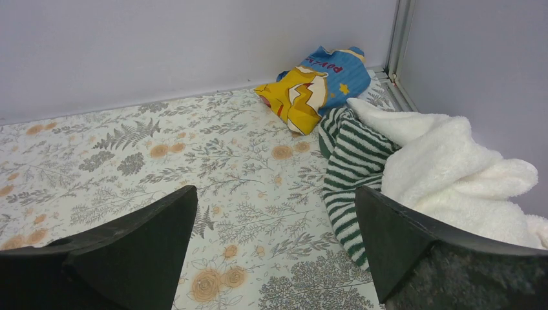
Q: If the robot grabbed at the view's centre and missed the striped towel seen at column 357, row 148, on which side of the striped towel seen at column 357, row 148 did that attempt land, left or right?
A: left
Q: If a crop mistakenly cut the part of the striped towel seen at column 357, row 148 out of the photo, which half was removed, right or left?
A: right
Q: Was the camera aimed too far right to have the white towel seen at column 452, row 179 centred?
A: no
